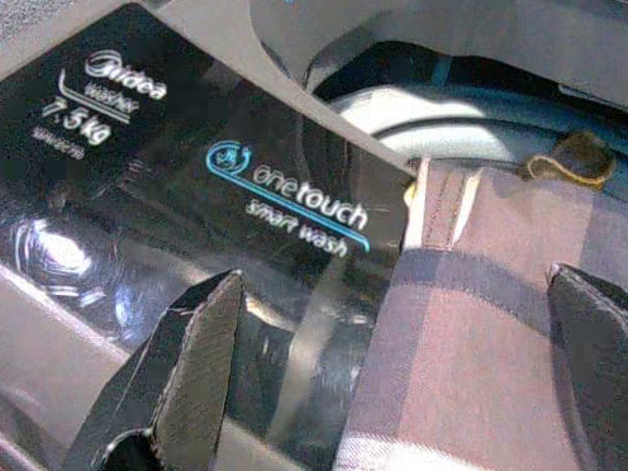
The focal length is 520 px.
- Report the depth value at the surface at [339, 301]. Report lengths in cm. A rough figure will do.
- About 12 centimeters from the camera.
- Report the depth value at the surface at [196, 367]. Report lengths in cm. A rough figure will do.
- About 8 centimeters from the camera.
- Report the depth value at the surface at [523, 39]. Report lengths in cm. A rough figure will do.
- About 34 centimeters from the camera.
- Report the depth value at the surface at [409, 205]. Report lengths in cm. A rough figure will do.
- About 13 centimeters from the camera.
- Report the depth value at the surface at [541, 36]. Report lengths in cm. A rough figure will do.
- About 33 centimeters from the camera.
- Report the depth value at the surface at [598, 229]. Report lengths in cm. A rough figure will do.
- About 13 centimeters from the camera.
